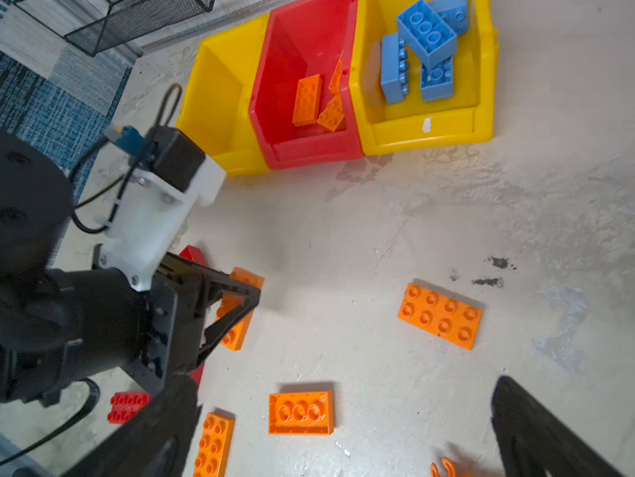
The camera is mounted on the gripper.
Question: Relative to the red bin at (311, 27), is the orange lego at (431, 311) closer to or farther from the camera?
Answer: closer

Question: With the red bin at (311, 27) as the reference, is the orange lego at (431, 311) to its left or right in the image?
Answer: right

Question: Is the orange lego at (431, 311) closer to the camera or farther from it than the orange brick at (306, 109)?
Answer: closer

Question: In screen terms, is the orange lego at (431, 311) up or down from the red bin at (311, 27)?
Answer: down

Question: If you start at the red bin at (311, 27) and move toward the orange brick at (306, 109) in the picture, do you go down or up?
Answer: down

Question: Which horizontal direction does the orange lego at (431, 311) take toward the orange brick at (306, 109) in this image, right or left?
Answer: left

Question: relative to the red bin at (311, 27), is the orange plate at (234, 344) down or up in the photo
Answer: down

